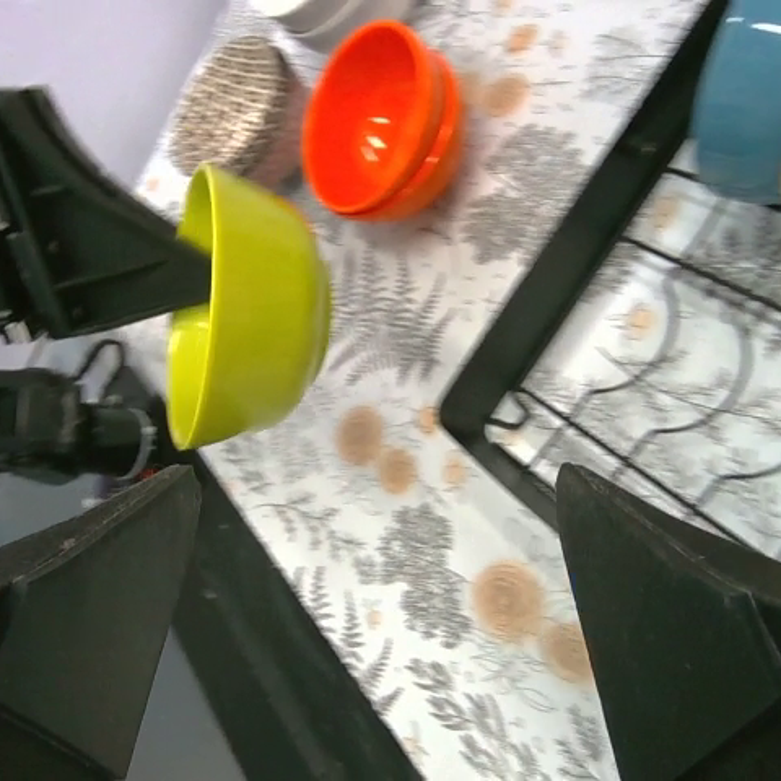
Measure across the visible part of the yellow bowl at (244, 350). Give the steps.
True size: about 8.9 cm
Edges: (239, 432), (262, 189)
Size in the image = sqrt((262 - 239)^2 + (432 - 189)^2) = 244 px
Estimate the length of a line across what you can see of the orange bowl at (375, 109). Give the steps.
True size: about 10.8 cm
Edges: (328, 206), (414, 35)
Size in the image = sqrt((414 - 328)^2 + (206 - 35)^2) = 191 px
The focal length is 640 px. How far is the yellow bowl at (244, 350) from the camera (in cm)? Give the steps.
Distance from the camera = focal length * true size / size in the image = 640 * 8.9 / 244 = 23.3 cm
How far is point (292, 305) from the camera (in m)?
0.219
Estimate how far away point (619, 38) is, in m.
0.361
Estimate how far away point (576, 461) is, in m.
0.331
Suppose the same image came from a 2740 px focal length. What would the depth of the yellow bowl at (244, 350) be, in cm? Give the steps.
Distance from the camera = focal length * true size / size in the image = 2740 * 8.9 / 244 = 99.9 cm
